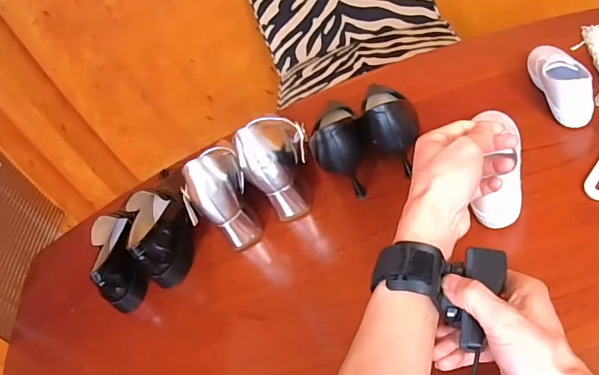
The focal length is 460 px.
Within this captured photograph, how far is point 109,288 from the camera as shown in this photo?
61.2cm

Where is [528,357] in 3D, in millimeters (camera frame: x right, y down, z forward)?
(134, 98, 230)

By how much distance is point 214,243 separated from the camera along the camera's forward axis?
67.7cm

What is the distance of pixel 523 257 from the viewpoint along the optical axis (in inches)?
16.39

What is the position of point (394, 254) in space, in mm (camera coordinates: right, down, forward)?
(59, 41, 278)

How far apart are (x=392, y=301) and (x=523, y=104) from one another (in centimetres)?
42.4

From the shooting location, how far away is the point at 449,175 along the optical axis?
306 mm

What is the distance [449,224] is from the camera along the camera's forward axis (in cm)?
29.9

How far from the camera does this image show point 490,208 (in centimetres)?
44.8

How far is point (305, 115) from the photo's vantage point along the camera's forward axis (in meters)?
0.721

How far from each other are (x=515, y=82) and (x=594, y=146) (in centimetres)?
16.4

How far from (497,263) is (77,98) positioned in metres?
2.054

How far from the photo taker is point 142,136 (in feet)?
6.778

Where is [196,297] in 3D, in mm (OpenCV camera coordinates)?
(-156, 155, 650)

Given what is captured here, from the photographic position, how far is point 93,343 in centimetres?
62.9
